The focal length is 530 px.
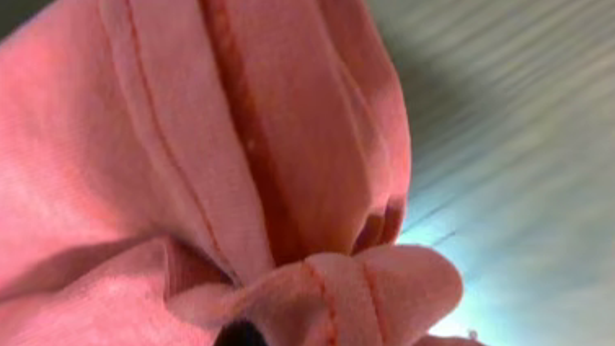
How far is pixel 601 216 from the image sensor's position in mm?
166

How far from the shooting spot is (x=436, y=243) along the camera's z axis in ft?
0.549

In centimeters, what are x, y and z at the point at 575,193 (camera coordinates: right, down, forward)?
(8.1, 0.6, 16.2)

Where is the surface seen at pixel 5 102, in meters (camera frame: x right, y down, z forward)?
(-0.074, -0.017, 0.126)

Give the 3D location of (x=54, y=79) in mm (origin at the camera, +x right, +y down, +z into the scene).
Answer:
(-60, -22, 124)

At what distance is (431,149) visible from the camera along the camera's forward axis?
15.3cm

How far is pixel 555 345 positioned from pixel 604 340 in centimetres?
1.7

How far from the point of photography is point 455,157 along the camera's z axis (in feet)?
0.508

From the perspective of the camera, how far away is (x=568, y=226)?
16.7cm

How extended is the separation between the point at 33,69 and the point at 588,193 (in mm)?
158

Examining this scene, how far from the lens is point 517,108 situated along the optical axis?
5.88 inches

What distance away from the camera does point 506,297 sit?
0.178 metres

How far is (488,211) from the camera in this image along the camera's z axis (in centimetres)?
16.3

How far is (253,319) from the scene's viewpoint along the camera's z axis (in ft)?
0.274

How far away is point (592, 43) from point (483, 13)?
0.032 meters
